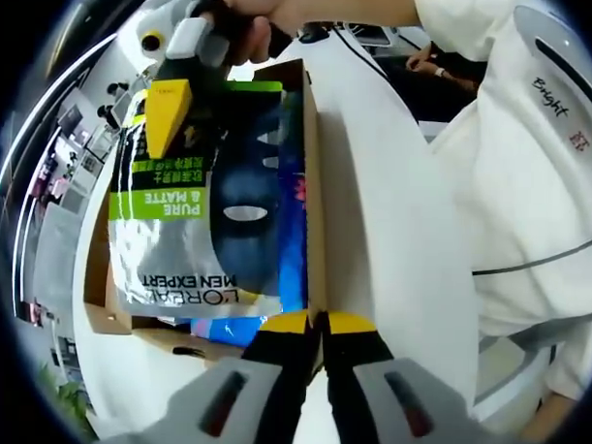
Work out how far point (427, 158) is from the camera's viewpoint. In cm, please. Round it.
19
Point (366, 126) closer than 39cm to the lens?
yes
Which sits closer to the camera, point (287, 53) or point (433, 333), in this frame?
point (433, 333)
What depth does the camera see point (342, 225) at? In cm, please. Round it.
20
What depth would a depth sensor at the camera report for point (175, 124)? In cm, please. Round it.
9
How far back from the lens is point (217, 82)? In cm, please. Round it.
11
